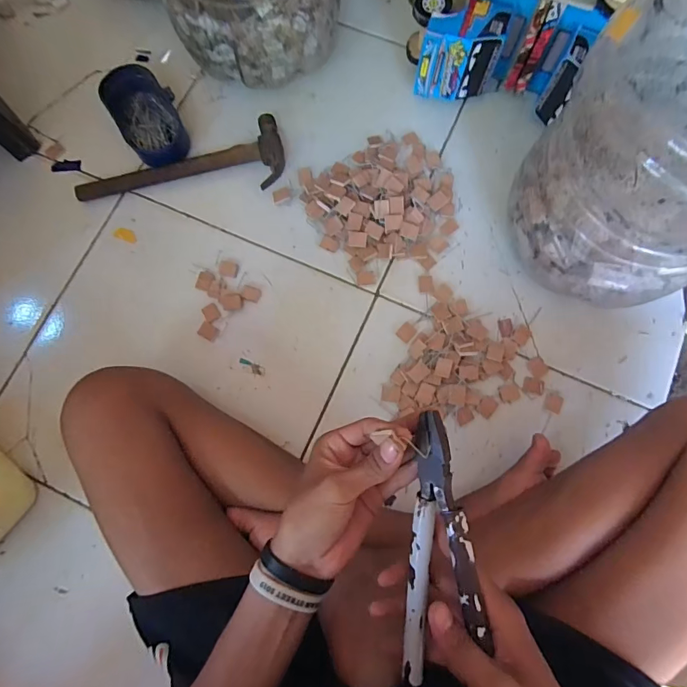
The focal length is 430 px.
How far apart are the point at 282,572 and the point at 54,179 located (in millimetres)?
618

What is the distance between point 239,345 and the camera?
1.860ft

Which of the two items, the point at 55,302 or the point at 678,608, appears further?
the point at 55,302

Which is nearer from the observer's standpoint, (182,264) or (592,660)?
(592,660)

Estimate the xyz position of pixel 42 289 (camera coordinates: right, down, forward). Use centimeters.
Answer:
(-40.5, -7.3, 58.1)

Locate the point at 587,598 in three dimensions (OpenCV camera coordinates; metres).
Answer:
(0.227, 0.237, 0.392)

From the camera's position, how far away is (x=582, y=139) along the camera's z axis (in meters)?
0.364

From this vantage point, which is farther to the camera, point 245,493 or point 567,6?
point 567,6

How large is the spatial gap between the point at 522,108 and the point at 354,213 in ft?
1.014

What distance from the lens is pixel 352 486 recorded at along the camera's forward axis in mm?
311

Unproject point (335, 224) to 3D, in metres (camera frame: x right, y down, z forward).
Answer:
(-0.010, -0.164, 0.585)

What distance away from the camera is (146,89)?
0.630 m

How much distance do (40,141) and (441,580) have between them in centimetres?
77.3

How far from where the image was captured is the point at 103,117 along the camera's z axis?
0.627 m

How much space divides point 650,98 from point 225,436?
48.5 centimetres

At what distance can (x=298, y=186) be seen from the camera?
603 millimetres

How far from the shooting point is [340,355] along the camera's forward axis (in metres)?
0.562

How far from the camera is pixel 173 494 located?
0.433 m

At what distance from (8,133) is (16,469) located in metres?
0.455

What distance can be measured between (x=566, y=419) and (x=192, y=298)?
515mm

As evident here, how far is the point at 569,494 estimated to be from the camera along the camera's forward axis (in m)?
0.427
